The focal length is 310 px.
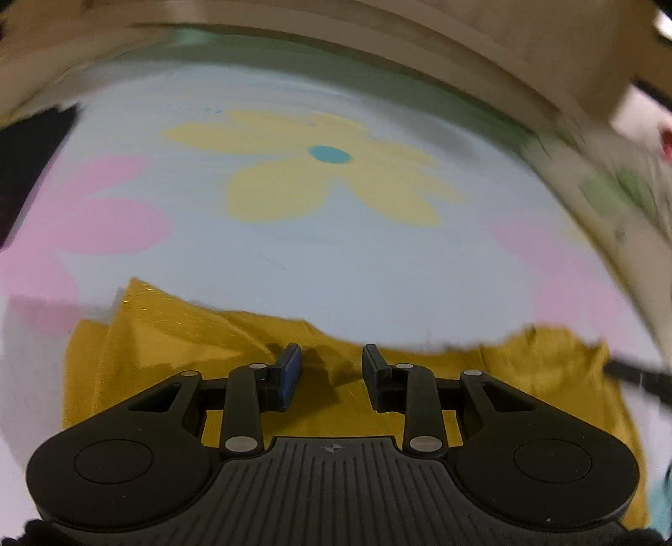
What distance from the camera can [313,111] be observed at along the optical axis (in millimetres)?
426

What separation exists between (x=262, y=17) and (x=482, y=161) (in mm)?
660

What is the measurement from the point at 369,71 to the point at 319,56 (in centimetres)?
13.8

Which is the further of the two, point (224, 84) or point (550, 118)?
point (550, 118)

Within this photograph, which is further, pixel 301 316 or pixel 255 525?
pixel 301 316

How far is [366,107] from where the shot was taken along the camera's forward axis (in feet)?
1.653

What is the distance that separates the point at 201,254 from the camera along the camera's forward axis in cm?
20.6

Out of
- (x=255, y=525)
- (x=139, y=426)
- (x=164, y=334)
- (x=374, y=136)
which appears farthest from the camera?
(x=374, y=136)

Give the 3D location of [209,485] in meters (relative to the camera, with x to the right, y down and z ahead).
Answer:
(-0.024, 0.039, 0.049)

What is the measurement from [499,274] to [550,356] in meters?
0.104

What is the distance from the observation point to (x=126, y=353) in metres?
0.131

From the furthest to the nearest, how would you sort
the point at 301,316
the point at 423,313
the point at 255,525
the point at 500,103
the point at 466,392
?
1. the point at 500,103
2. the point at 423,313
3. the point at 301,316
4. the point at 466,392
5. the point at 255,525

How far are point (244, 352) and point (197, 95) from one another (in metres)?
0.421

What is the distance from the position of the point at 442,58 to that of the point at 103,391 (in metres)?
1.023

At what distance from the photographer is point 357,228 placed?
0.272m

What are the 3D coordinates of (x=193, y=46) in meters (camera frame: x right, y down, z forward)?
(-0.339, -0.585, 0.553)

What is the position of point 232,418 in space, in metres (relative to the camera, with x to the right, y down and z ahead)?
(-0.025, 0.034, 0.073)

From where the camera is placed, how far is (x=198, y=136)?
0.304 metres

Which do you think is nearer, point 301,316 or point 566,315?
point 301,316

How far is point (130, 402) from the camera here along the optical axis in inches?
2.87

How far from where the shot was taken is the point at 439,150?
0.467 meters

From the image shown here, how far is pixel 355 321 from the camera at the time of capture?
0.208m

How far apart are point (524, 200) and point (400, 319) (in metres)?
0.413
